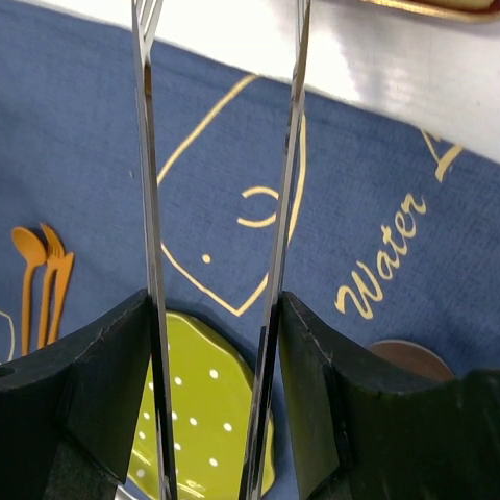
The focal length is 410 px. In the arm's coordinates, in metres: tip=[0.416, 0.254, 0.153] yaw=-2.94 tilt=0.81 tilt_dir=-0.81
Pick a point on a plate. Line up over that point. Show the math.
Plate: at (466, 16)
Going straight down, the gripper lands at: (322, 240)
Gap right in the image ~ 0.068 m
Gap up in the image ~ 0.116 m
Image right, in the arm's axes = (cos(yaw), sin(yaw)) = (cos(-2.94), sin(-2.94)) = (-0.980, -0.200)
Image up, in the arm's axes = (-sin(yaw), cos(yaw)) = (0.200, -0.980)
Move = gap right * image right + gap up * image up = 0.068 * (-0.980, -0.200) + 0.116 * (0.200, -0.980) = (-0.043, -0.127) m
Target = tip + move = (0.416, 0.254) + (-0.043, -0.127) = (0.373, 0.127) m
Distance to move = sqrt((-0.043)**2 + (-0.127)**2) = 0.134 m
Lined up before moving (within 0.02 m)? 0.134 >= 0.02, so no
